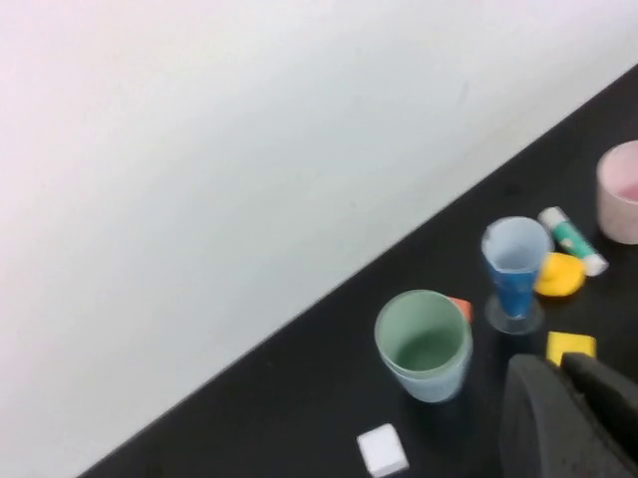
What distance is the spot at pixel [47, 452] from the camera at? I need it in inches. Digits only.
23.6
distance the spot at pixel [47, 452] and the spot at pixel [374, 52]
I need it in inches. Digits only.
19.3
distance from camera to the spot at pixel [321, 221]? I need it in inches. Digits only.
24.5
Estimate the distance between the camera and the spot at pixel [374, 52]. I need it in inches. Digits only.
20.2
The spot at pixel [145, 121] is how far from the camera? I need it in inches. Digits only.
16.7
